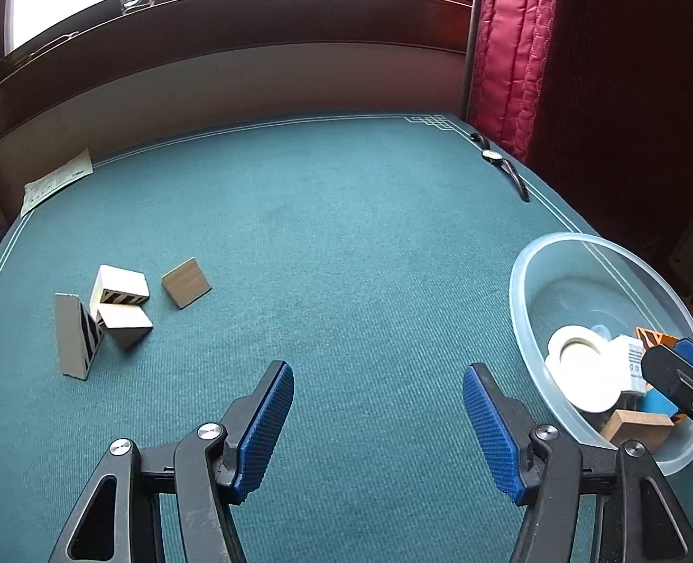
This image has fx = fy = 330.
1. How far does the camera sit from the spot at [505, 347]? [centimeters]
20.4
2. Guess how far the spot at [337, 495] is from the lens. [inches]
5.5
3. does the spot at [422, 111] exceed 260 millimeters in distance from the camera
yes
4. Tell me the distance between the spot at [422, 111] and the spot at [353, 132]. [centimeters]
18.9
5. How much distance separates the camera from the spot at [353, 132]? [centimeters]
43.6
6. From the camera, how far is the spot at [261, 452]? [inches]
3.2
